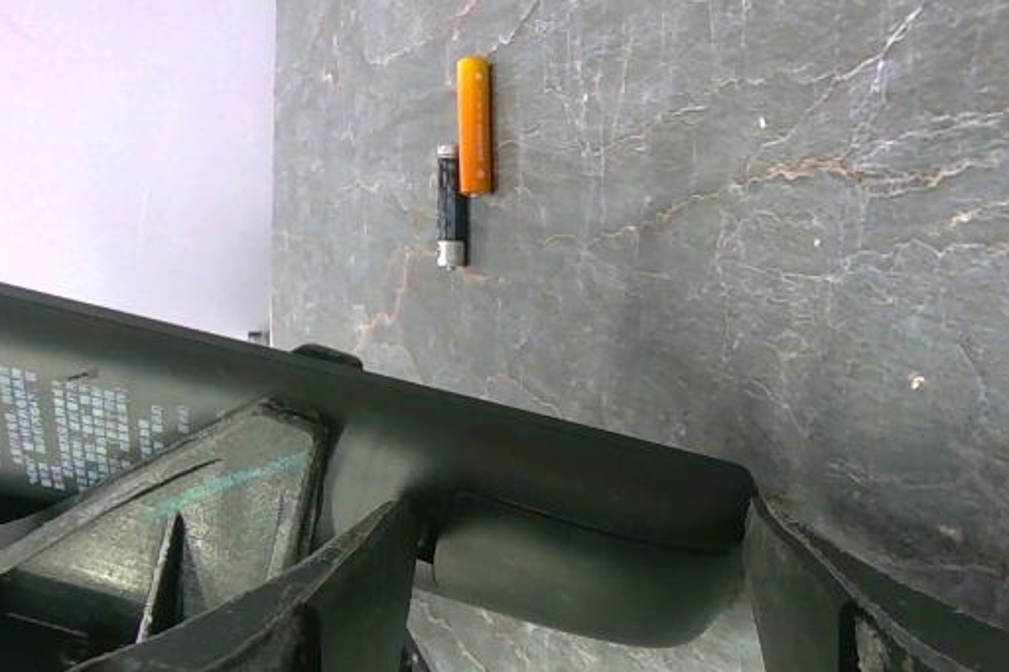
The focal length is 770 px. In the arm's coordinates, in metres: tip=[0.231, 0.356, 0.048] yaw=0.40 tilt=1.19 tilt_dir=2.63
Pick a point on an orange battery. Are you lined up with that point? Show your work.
Orange battery: at (471, 69)
Going straight down, the gripper lands at: (578, 519)
Error right in the image ~ -0.106 m
Error up in the image ~ 0.126 m
Image right, in the arm's axes = (cos(yaw), sin(yaw)) = (cos(0.40), sin(0.40)) = (0.921, 0.389)
Image up, in the arm's axes = (-sin(yaw), cos(yaw)) = (-0.389, 0.921)
Move = error right * image right + error up * image up = -0.106 * (0.921, 0.389) + 0.126 * (-0.389, 0.921) = (-0.147, 0.075) m
Goal = tip + move = (0.231, 0.356) + (-0.147, 0.075) = (0.084, 0.431) m
Length of the move = sqrt((-0.147)**2 + 0.075**2) = 0.165 m
Lined up (within 0.02 m)? 0.165 >= 0.02, so no
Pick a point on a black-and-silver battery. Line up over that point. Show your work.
Black-and-silver battery: at (450, 205)
Going straight down, the gripper lands at: (578, 519)
Error right in the image ~ -0.130 m
Error up in the image ~ 0.088 m
Image right, in the arm's axes = (cos(yaw), sin(yaw)) = (cos(0.40), sin(0.40)) = (0.921, 0.389)
Image up, in the arm's axes = (-sin(yaw), cos(yaw)) = (-0.389, 0.921)
Move = error right * image right + error up * image up = -0.130 * (0.921, 0.389) + 0.088 * (-0.389, 0.921) = (-0.154, 0.030) m
Goal = tip + move = (0.231, 0.356) + (-0.154, 0.030) = (0.077, 0.386) m
Length of the move = sqrt((-0.154)**2 + 0.030**2) = 0.157 m
Already lined up (within 0.02 m)? 0.157 >= 0.02, so no
